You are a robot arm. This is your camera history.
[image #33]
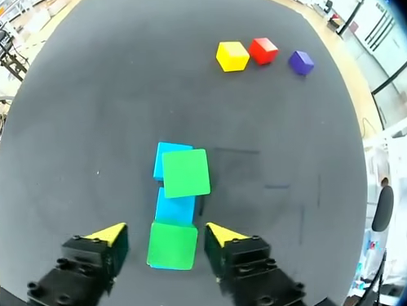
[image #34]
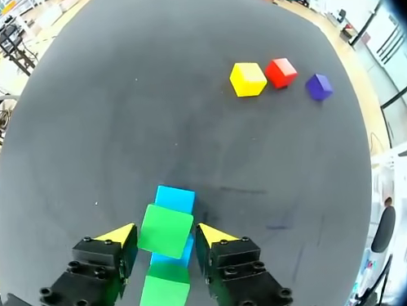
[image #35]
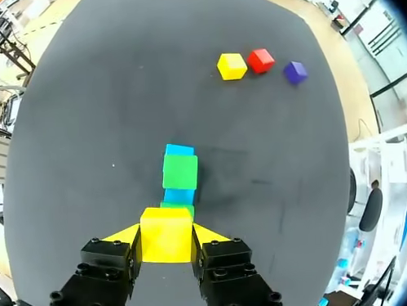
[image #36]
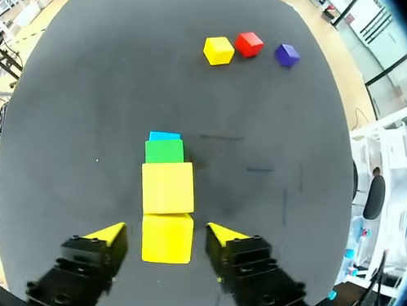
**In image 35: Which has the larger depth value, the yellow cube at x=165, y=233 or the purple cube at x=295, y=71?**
The purple cube.

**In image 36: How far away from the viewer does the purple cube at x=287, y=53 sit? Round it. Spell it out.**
Twenty-three centimetres.

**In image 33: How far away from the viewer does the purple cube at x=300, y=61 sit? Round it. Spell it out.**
Twenty-two centimetres.

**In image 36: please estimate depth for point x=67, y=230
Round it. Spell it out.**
Fifteen centimetres.

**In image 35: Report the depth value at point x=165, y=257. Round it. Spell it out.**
Nine centimetres.

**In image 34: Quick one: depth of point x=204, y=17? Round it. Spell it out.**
Twenty-four centimetres.

